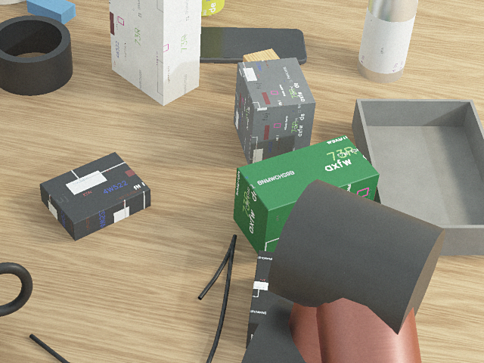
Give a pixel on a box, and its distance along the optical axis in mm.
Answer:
(95, 195), 966 mm

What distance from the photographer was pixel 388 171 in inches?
41.41

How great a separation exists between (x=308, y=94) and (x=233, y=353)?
0.978ft

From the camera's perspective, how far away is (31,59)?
1087mm

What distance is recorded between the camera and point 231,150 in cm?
106.6

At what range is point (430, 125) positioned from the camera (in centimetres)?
111.2

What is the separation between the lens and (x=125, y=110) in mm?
1107

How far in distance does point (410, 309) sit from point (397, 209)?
41.9cm

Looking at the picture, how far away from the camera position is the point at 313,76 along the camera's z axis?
117.4 cm

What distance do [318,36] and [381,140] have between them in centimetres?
21.3

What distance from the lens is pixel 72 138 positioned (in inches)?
41.93

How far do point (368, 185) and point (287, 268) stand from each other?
364 mm

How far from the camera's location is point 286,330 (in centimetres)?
63.3

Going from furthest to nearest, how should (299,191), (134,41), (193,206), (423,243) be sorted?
(134,41), (193,206), (299,191), (423,243)

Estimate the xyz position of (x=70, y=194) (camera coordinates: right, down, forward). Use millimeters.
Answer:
(-174, 13, 964)

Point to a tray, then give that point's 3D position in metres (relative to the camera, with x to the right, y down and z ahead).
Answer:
(428, 163), at (0.209, -0.020, 1.065)

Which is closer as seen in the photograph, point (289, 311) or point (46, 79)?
point (289, 311)

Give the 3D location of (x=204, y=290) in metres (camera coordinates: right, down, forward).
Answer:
(-0.036, 0.104, 0.912)

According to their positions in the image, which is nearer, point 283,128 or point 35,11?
point 283,128
